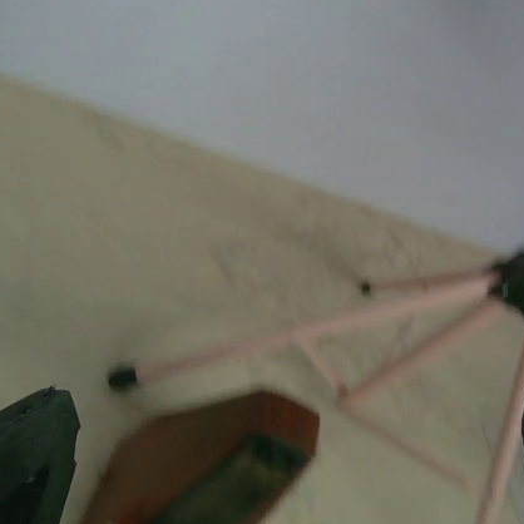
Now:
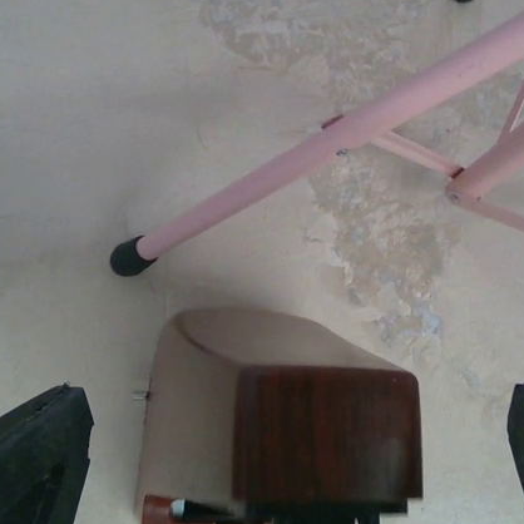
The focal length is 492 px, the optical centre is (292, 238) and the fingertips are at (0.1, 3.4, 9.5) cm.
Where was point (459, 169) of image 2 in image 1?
[344, 389]
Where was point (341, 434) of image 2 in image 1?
[292, 420]
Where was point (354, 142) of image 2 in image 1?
[283, 345]
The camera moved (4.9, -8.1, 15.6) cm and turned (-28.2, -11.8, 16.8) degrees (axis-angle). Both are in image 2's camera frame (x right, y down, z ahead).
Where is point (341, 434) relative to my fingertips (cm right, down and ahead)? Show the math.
Same point in image 1: (292, 420)
Lens distortion: small
Without the rotation = (292, 420) rotated by (28.2, 11.8, -16.8) degrees = (409, 151)
Shift in y = 151 - 434 = -283 px
Pixels from centre = 151 - 238 = -87 px
Depth = (focal length * move down - pixels from centre * move ahead) / shift = (492 * (-8.1) - (-87) * 15.6) / (-283) = (-3985.2 - (-1357.2)) / (-283) = -2628 / (-283) = 9.3 cm
Right of the camera = (x - centre x) * depth / focal length = (341 - 292) * 9.3 / 492 = 0.9 cm
Down from the camera = (y - centre y) * depth / focal length = (434 - 238) * 9.3 / 492 = 3.7 cm
From the fingertips = (right, down, depth) - fingertips = (0.9, 3.7, 9.3) - (0.1, 3.4, 9.5) = (0.8, 0.3, -0.2) cm
Would the fingertips close on that exact spot? yes
